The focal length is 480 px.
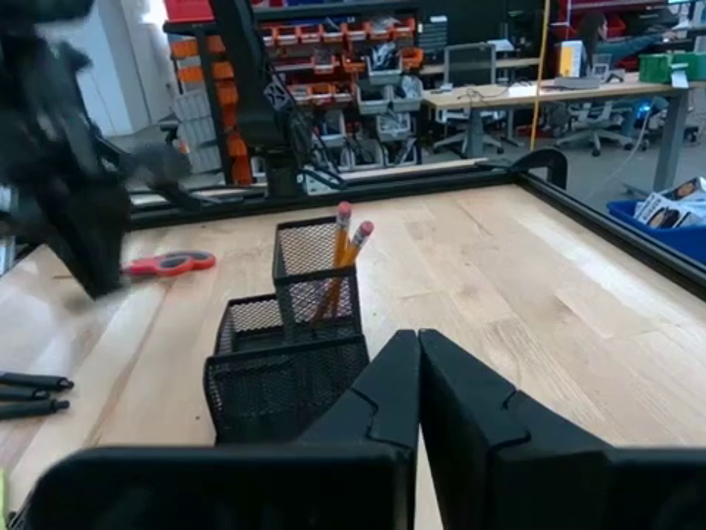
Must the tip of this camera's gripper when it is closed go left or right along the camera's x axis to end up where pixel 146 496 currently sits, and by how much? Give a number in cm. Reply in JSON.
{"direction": "left", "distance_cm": 2.9}

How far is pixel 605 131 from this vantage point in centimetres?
387.1

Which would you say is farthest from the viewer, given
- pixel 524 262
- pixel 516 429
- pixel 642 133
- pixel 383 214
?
pixel 642 133

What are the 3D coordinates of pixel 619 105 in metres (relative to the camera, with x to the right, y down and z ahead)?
(2.229, -1.331, 3.876)

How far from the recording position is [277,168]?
0.716 meters

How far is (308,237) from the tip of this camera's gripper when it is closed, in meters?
0.275

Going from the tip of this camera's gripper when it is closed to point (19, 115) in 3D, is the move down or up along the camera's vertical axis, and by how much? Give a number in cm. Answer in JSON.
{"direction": "up", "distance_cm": 11.8}

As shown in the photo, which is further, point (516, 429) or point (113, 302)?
point (113, 302)

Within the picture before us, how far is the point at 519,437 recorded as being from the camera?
2.29 inches

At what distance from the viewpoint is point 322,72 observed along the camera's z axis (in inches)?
85.72

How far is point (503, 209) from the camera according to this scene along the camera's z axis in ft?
2.150

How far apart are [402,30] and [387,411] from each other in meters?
2.254

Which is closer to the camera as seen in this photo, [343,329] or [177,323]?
[343,329]

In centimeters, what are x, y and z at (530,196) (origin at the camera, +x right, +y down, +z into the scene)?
(26.3, -10.1, 69.5)

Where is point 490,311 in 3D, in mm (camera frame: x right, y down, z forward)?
(125, 42, 426)

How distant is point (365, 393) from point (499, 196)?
68.3cm

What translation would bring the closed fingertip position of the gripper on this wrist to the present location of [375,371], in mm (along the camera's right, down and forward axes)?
(-10, -1, -27)

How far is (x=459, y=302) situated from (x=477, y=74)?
3.497m

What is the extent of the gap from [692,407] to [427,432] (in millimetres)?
301

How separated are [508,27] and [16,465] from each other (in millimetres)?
4060

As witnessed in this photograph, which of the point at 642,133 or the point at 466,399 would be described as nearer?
the point at 466,399

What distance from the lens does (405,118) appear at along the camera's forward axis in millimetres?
2222

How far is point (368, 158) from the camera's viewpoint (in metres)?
2.354

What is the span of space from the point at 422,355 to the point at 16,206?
0.361m

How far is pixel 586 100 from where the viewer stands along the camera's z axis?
2210mm

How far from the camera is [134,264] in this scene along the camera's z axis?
0.575 m

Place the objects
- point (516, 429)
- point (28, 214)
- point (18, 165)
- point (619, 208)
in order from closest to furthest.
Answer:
point (516, 429)
point (18, 165)
point (28, 214)
point (619, 208)
